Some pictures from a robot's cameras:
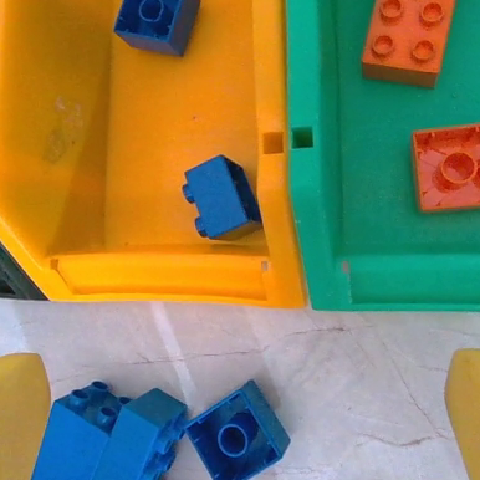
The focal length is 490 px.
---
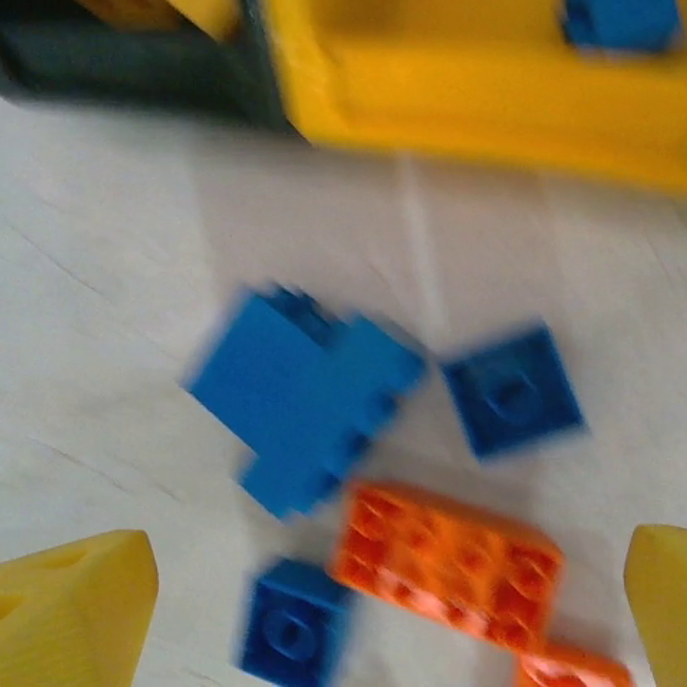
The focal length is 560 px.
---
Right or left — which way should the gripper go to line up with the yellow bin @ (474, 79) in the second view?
right
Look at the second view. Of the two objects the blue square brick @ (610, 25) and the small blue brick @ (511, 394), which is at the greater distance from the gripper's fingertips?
the blue square brick
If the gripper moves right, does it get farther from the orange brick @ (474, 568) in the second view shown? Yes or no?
no
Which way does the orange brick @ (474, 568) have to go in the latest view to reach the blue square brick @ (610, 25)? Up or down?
up
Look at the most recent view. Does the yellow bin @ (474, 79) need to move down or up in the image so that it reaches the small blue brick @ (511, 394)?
down
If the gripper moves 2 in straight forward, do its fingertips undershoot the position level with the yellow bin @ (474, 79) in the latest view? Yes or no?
yes
